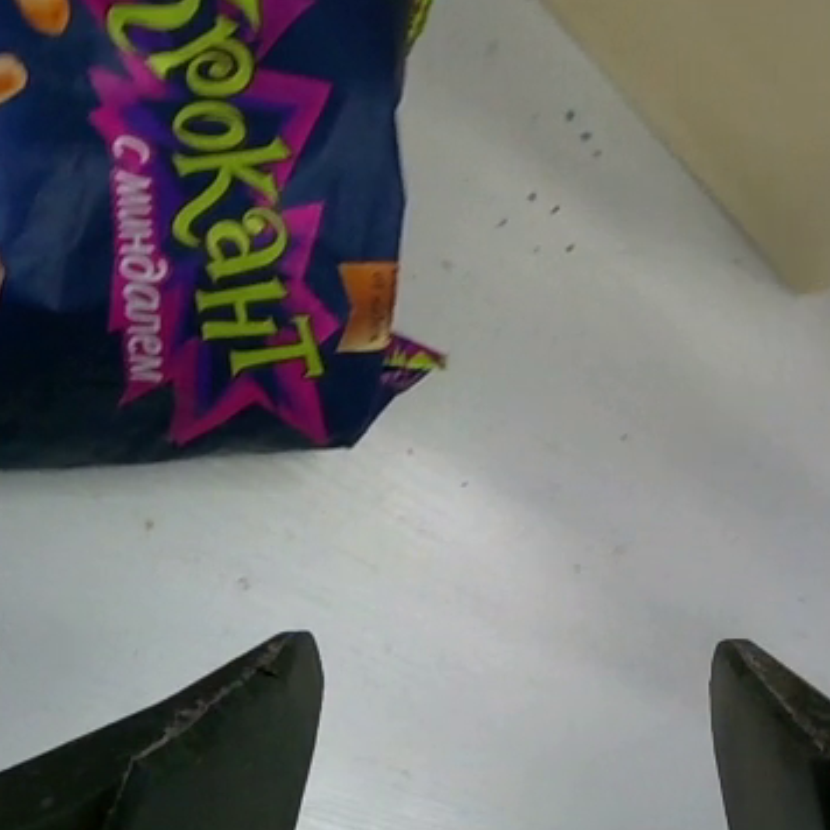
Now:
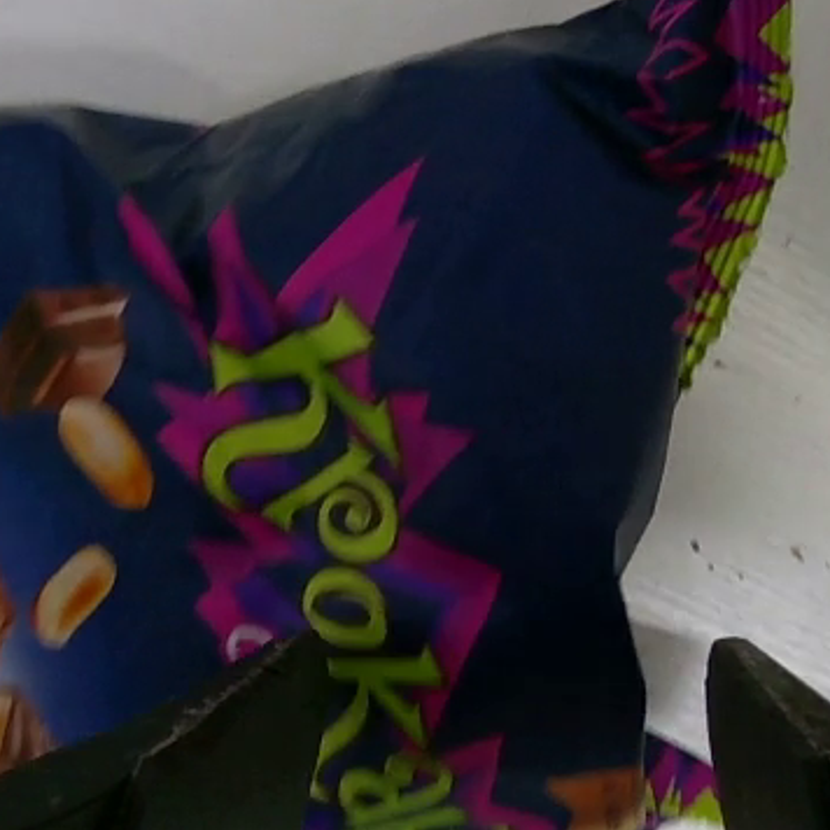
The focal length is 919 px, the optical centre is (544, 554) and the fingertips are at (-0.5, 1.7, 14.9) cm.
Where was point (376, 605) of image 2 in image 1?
[235, 120]
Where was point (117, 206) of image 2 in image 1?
out of view
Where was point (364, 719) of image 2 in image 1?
[226, 189]
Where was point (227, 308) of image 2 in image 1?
out of view
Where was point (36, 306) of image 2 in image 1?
out of view
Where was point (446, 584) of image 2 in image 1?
[289, 97]
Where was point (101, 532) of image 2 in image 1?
[21, 43]
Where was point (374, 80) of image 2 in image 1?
out of view
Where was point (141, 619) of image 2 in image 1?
[44, 111]
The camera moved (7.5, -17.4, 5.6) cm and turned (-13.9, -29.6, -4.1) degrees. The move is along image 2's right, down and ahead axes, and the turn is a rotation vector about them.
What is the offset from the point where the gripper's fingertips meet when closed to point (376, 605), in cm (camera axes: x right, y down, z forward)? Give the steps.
Match in image 1: (235, 120)
Lens distortion: small
Corrected for the turn = (235, 120) rotated by (13.9, 29.6, 4.1) degrees = (760, -185)
Shift in y = -185 - 605 = -790 px
Pixels from centre = -185 - 554 = -739 px
Depth = (focal length × move down - pixels from centre × move ahead) / shift = (919 × (-17.4) - (-739) × 5.6) / (-790) = (-15990.6 - (-4138.4)) / (-790) = -11852.2 / (-790) = 15.0 cm
Right of the camera = (x - centre x) × depth / focal length = (376 - 544) × 15.0 / 919 = -2.7 cm
Down from the camera = (y - centre y) × depth / focal length = (605 - 554) × 15.0 / 919 = 0.8 cm
From the fingertips = (right, down, depth) - fingertips = (-2.7, 0.8, 15.0) - (-0.5, 1.7, 14.9) = (-2.2, -0.9, 0.1) cm
Between the fingers? maybe
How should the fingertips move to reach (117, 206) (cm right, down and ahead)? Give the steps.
Match in image 1: out of view, so can't triangulate
Depth ≈ 14.5 cm
Right of the camera = (x - centre x) × depth / focal length = (117 - 544) × 14.5 / 919 = -6.7 cm
Down from the camera = (y - centre y) × depth / focal length = (206 - 554) × 14.5 / 919 = -5.5 cm
From the fingertips = (right, down, depth) - fingertips = (-6.7, -5.5, 14.5) - (-0.5, 1.7, 14.9) = (-6.2, -7.2, -0.4) cm
Between the fingers? no
